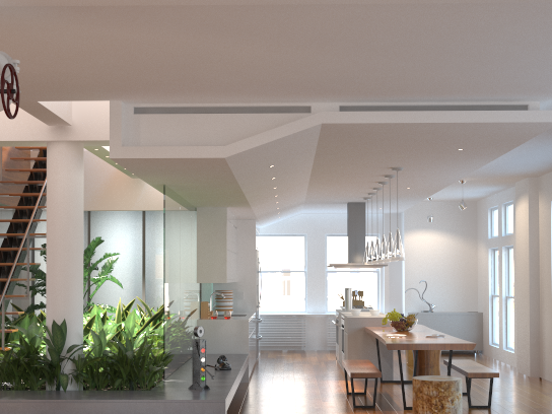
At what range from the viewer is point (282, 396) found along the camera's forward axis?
10.2 meters

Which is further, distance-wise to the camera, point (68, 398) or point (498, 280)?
point (498, 280)

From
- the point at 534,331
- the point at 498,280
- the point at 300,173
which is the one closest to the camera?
the point at 300,173

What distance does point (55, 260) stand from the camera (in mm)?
7952

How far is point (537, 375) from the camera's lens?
12078 millimetres

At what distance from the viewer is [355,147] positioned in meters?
8.14

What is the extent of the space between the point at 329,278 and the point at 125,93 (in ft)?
34.7

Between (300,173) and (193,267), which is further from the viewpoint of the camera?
(193,267)

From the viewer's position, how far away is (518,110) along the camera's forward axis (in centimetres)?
701

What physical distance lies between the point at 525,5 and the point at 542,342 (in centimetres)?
828

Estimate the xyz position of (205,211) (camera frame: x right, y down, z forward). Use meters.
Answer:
(-0.91, 0.06, 11.67)

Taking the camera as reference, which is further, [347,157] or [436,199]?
[436,199]

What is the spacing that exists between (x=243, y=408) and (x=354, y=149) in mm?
2975

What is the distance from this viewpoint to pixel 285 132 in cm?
685

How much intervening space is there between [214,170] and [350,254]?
6.65 metres

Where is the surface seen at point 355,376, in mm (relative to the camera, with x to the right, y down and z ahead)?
(810, 1730, 9082)

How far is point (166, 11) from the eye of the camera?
181 inches

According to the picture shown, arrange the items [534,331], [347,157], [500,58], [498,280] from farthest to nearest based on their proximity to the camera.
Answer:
[498,280] > [534,331] > [347,157] > [500,58]

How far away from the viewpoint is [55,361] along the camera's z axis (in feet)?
25.4

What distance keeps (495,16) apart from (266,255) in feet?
40.5

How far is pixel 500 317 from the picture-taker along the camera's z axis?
14.3m

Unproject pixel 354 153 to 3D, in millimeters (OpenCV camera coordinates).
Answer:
(742, -500, 8539)

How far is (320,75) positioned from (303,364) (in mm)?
8447
